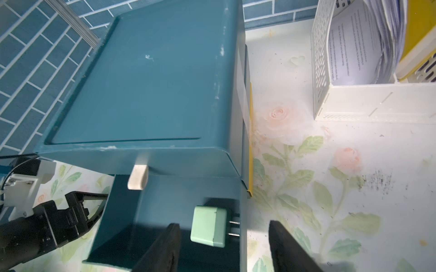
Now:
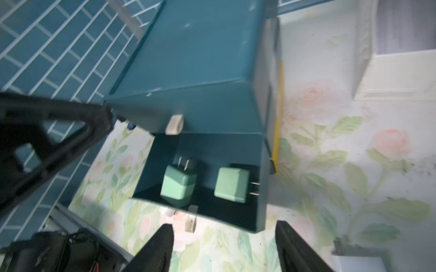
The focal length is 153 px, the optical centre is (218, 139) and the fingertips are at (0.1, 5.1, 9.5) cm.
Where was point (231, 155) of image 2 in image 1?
[205, 188]
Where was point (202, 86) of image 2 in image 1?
[169, 150]
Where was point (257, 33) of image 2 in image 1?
[229, 87]
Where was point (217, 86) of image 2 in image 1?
[187, 152]
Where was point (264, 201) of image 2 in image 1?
[244, 235]
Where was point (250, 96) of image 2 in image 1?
[224, 159]
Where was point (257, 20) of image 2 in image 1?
[228, 71]
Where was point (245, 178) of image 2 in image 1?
[223, 218]
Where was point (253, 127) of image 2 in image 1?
[229, 174]
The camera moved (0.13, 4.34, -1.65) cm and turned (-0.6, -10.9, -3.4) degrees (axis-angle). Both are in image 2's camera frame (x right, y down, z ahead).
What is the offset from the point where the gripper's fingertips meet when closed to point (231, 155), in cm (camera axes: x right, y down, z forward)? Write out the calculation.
Match in image 1: (205, 188)
Lens distortion: small
Corrected for the turn = (205, 188) rotated by (0.6, 10.9, 3.4) degrees = (231, 186)
Disparity in y = 186 - 155 = 31 px
Pixels from centre = 186 - 139 = 47 px
Depth = (focal length * move down - pixels from centre * move ahead) / disparity = (153 * 4.34 - 47 * (-1.65)) / 31 = (664.02 - (-77.55)) / 31 = 741.57 / 31 = 23.9 cm
Right of the camera: about 2.0 cm
Down from the camera: about 2.3 cm
Offset = (right, down, depth) - fingertips = (2.0, 2.3, 23.9) - (0.1, 5.1, 9.5) = (1.9, -2.8, 14.4) cm
Between the fingers? no
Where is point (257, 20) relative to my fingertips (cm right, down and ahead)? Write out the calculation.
Match in image 1: (228, 71)
Lens distortion: small, but non-square pixels can throw off triangulation
Depth: about 13.1 cm
Right of the camera: about 3.4 cm
Down from the camera: about -9.5 cm
Offset = (right, down, depth) - fingertips = (3.4, -9.5, 13.1) - (0.1, 5.1, 9.5) = (3.3, -14.6, 3.6) cm
Between the fingers? no
